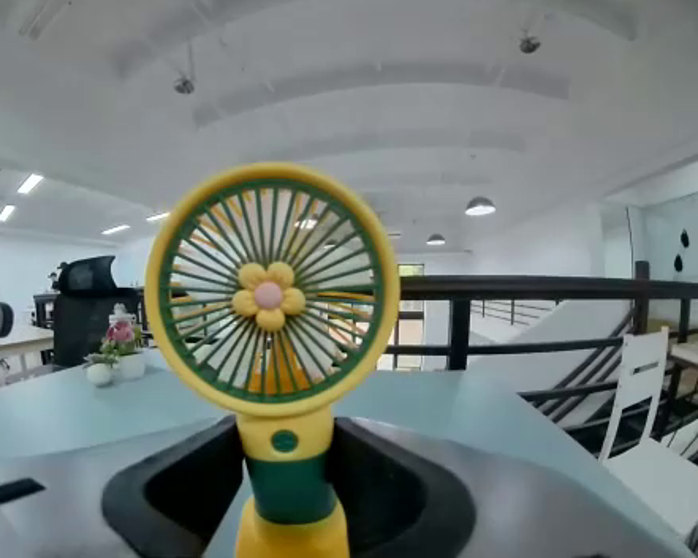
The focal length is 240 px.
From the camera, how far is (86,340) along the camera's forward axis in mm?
593

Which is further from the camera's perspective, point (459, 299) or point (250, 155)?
point (250, 155)

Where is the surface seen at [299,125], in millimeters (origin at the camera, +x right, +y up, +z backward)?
(-652, 2360, -3274)

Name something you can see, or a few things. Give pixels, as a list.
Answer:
- fan [271, 301]

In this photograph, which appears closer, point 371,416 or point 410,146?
point 371,416

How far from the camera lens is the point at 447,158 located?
4.279 m

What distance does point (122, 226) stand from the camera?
163.40 inches

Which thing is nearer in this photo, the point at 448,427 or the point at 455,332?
the point at 448,427

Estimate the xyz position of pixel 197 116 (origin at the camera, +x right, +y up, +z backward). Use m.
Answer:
(-1.997, 2.373, -2.566)

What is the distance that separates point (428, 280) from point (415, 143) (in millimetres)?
4044

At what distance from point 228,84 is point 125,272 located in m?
5.484

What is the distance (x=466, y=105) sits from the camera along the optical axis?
306.9cm

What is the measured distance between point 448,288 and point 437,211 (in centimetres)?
607.8

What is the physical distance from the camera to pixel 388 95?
2930mm

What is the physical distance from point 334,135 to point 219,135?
6.022 ft

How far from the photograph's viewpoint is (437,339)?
6.375m

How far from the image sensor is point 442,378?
603 mm

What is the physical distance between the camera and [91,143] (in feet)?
5.565
